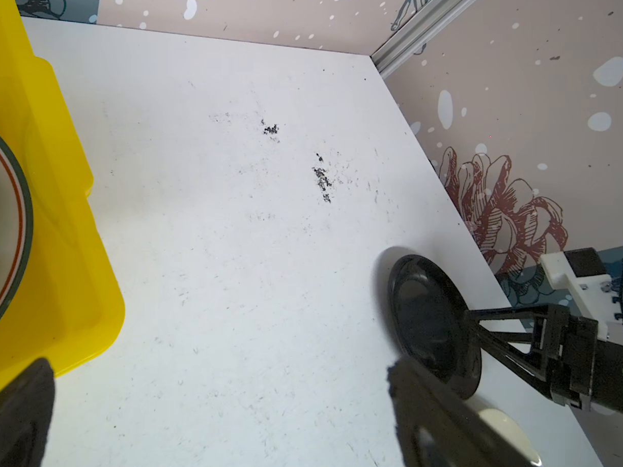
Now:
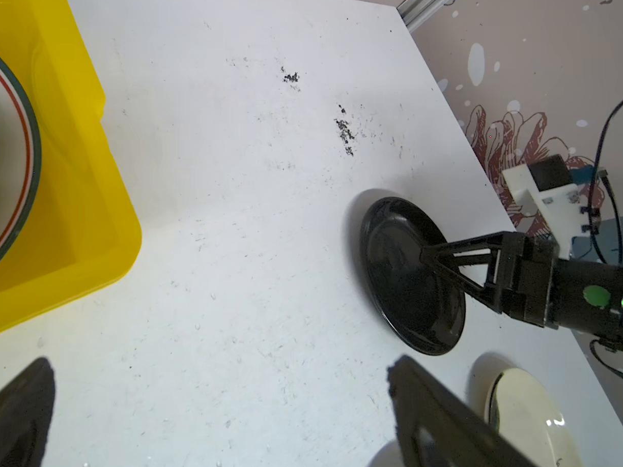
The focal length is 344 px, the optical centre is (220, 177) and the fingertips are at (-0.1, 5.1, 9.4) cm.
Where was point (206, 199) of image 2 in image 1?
[190, 253]
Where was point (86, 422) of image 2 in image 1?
out of view
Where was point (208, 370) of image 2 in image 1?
[191, 426]
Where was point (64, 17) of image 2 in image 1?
[57, 105]
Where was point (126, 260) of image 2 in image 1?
[112, 333]
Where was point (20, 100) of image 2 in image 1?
[14, 172]
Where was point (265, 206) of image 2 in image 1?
[247, 257]
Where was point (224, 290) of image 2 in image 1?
[207, 343]
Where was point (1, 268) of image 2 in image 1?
out of view
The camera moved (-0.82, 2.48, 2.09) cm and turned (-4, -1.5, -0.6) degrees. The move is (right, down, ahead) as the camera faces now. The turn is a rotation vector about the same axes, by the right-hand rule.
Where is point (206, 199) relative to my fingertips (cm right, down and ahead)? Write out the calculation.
Match in image 1: (190, 253)
Lens distortion: small, but non-square pixels can throw off triangulation
Depth ≈ 29.8 cm
Right of the camera = (x - centre x) · depth / focal length = (206 - 220) · 29.8 / 344 = -1.2 cm
Down from the camera = (y - centre y) · depth / focal length = (199 - 177) · 29.8 / 344 = 1.9 cm
Offset = (right, down, depth) - fingertips = (-1.2, 1.9, 29.8) - (-0.1, 5.1, 9.4) = (-1.1, -3.2, 20.4) cm
Would the fingertips close on that exact spot? no
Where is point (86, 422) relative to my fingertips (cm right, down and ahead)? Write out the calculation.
Match in image 1: out of view, so can't triangulate
Depth ≈ 20.3 cm
Right of the camera ≈ -8.0 cm
Down from the camera ≈ 13.6 cm
Offset = (right, down, depth) - fingertips = (-8.0, 13.6, 20.3) - (-0.1, 5.1, 9.4) = (-7.9, 8.5, 10.9) cm
Would the fingertips close on that exact spot? no
